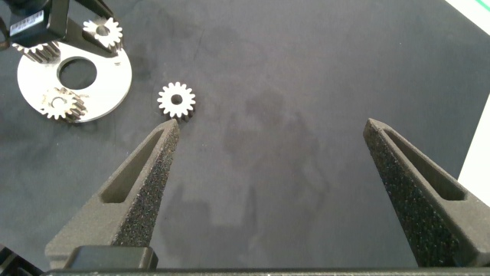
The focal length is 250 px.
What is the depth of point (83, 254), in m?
0.06
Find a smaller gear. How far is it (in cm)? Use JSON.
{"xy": [62, 103], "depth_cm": 30.8}
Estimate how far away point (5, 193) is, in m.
0.30
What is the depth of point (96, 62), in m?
0.35
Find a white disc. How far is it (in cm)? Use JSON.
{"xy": [102, 96], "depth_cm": 34.3}
